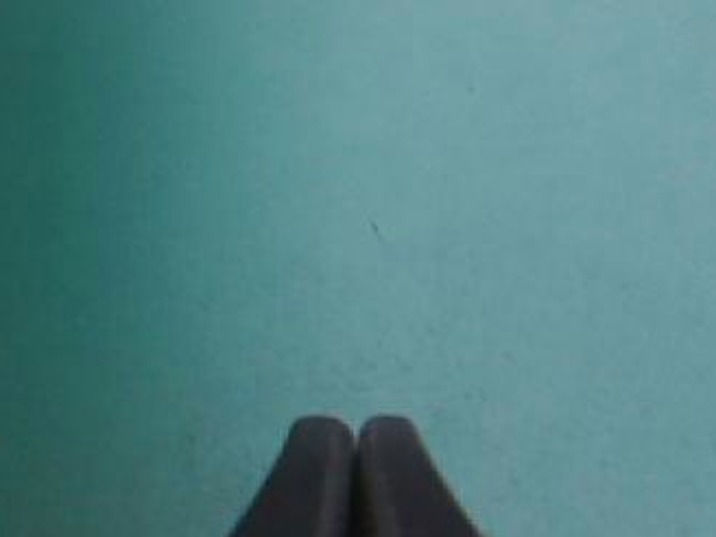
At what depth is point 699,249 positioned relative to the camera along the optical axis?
1.465 feet

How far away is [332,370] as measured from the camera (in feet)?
1.42

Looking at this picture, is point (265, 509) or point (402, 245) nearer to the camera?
point (265, 509)

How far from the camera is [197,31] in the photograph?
54.2 cm

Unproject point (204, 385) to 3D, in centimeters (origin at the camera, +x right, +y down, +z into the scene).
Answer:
(-6.2, 4.7, 43.4)

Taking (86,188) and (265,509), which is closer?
(265,509)

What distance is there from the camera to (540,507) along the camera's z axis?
0.40m

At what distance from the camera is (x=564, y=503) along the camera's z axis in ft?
1.30

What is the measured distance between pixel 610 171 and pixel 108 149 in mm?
231

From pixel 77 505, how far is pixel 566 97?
10.89 inches

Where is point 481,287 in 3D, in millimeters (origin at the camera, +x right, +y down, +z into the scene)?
(51, 8, 447)

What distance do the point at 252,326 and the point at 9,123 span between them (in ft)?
0.57

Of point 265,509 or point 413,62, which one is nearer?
point 265,509

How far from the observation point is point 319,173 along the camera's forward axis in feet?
1.60

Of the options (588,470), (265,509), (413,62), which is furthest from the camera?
(413,62)

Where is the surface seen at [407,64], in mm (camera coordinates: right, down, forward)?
(24, -99, 517)

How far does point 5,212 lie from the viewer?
491 millimetres

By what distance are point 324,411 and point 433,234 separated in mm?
93

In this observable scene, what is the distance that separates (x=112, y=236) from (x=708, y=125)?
0.27 metres

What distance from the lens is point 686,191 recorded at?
0.46 metres

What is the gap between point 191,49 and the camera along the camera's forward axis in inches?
21.10

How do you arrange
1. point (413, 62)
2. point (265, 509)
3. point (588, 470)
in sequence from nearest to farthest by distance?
1. point (265, 509)
2. point (588, 470)
3. point (413, 62)

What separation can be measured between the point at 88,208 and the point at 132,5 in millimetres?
130
